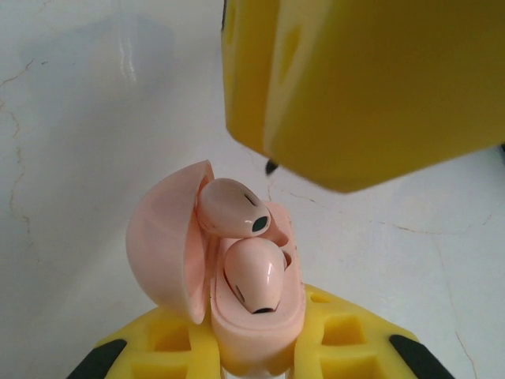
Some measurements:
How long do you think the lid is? 3.0 cm
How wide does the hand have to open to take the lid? 1.7 cm
